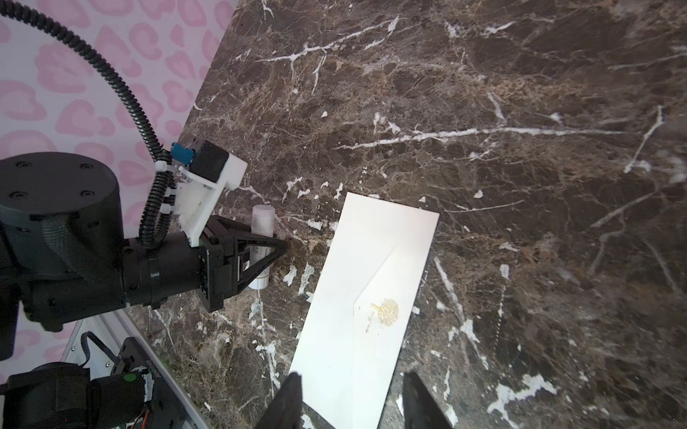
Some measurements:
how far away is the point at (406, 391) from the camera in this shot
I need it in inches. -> The camera is 3.4 in from the point at (406, 391).
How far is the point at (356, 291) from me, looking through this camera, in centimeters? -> 27.3 cm.
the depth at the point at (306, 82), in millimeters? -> Roughly 402 mm.
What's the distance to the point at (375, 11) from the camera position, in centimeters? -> 36.8 cm, roughly.
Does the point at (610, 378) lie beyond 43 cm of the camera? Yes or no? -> no
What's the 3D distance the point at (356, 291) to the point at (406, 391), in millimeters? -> Around 187 mm, point to point.
